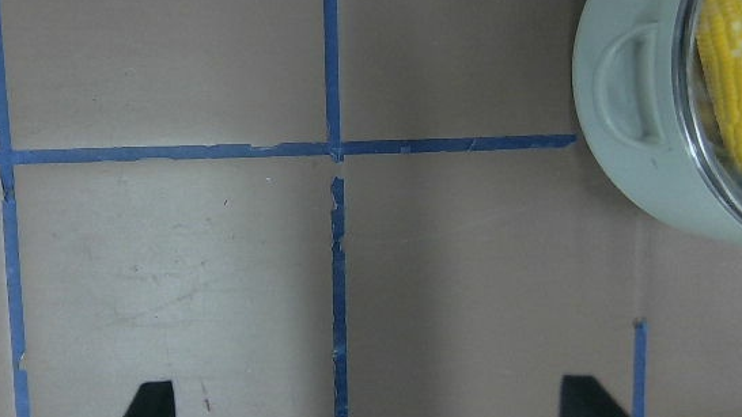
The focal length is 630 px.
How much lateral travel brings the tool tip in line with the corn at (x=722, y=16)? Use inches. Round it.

9 in right

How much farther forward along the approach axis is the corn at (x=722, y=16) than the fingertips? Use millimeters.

250 mm

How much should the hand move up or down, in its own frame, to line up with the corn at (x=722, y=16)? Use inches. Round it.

5 in up

